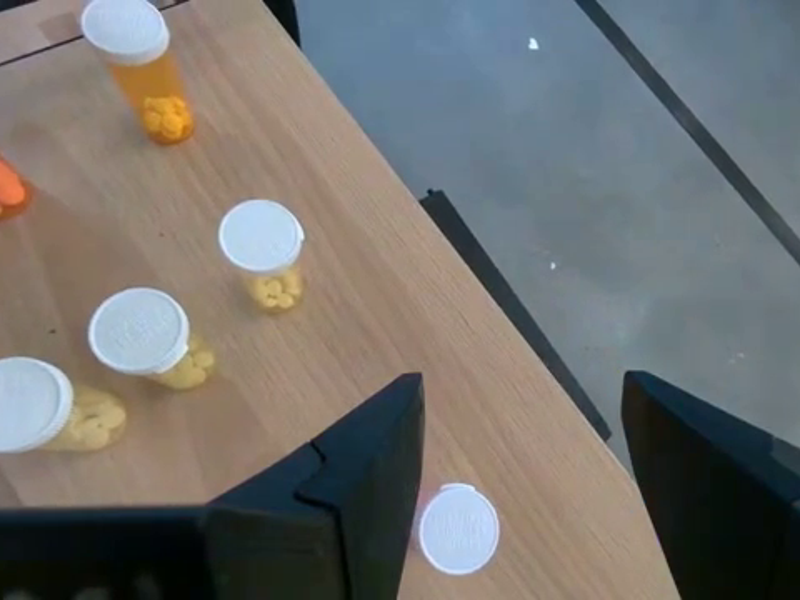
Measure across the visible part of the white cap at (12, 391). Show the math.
Actual span ≈ 2.7 cm
Opposite edges: (12, 357), (12, 452)
Span in the image = 452 - 357 = 95 px
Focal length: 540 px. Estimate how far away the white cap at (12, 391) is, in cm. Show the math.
Distance from the camera = focal length × actual span / span in the image = 540 × 2.7 / 95 = 15.3 cm
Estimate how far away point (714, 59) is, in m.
1.806
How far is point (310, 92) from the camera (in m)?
0.270
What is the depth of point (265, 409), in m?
0.223
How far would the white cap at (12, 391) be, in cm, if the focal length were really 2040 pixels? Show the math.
Distance from the camera = focal length × actual span / span in the image = 2040 × 2.7 / 95 = 58.0 cm
